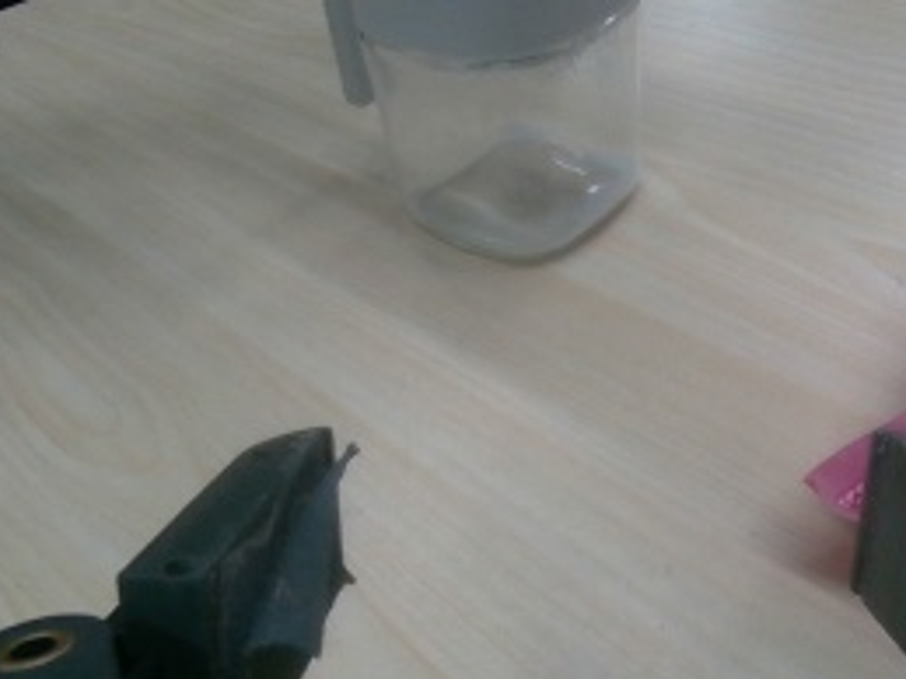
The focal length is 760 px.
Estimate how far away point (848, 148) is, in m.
0.28
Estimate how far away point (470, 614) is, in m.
0.17
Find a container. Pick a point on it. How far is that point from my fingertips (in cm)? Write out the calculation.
Where the fingertips would meet: at (586, 464), depth ≈ 11.2 cm
Container: at (498, 78), depth ≈ 20.3 cm
Ahead = object depth - fingertip depth = 20.3 - 11.2 = 9.1 cm
Right of the fingertips ≈ -1.6 cm
Down from the fingertips ≈ -9.8 cm
Total distance = sqrt(ahead^2 + right^2 + down^2) = sqrt(9.1^2 + (-1.6)^2 + (-9.8)^2) = 13.5 cm
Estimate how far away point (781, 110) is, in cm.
29.8
